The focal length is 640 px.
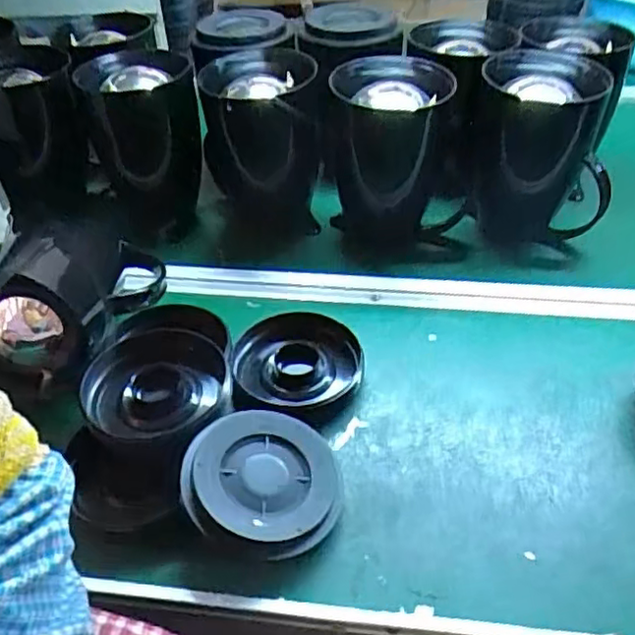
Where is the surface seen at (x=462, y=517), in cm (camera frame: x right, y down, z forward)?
(11.2, 15.4, 49.4)

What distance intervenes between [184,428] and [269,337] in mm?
148

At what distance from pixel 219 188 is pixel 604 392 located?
53.1 centimetres

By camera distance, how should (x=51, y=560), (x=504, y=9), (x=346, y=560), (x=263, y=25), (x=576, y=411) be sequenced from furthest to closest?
(x=504, y=9), (x=263, y=25), (x=576, y=411), (x=346, y=560), (x=51, y=560)

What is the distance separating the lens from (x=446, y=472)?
0.530 m

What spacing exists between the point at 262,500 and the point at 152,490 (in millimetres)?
103

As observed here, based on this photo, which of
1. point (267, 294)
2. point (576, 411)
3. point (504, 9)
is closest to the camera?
point (576, 411)

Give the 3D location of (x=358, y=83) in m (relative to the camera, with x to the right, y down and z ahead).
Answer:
(0.046, -0.267, 0.729)

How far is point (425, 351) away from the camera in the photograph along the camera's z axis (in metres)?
0.639

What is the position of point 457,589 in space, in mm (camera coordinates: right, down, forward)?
(100, 194, 458)

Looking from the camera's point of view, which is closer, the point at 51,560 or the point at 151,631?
the point at 51,560

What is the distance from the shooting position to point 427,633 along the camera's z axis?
43.6 cm

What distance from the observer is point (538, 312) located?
26.74 inches

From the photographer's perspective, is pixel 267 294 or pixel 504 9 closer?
pixel 267 294

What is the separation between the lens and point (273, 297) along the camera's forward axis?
0.696m

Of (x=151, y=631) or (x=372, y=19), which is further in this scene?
(x=372, y=19)

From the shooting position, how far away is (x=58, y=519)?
268 mm

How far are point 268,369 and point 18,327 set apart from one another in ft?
0.746

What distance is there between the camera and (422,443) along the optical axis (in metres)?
0.550

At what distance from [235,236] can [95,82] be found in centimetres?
25.8

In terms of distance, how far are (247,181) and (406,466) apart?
1.479 feet

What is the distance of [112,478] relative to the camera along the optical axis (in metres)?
0.521

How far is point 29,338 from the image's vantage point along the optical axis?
1.877 ft
